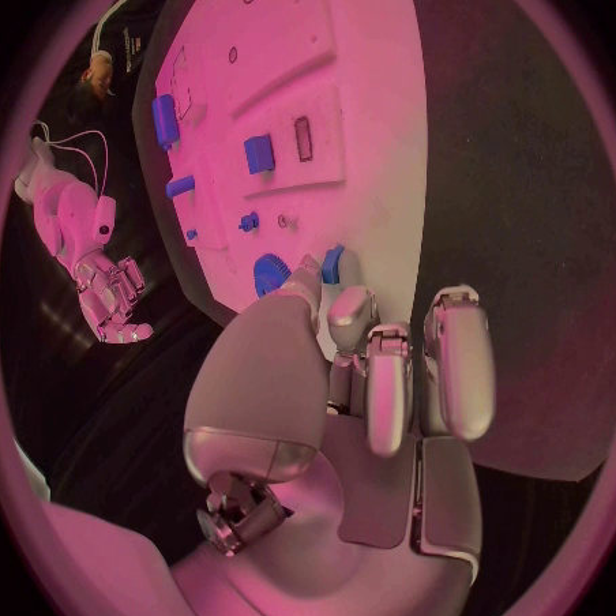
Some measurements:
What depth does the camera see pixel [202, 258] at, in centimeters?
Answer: about 33.1 cm
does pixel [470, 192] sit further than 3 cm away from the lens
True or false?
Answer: true
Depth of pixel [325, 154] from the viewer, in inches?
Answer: about 4.4 in
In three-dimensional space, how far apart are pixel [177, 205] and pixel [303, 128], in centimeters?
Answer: about 28.5 cm
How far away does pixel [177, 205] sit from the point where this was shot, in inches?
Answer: about 10.6 in
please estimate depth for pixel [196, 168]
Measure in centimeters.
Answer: about 19.5 cm
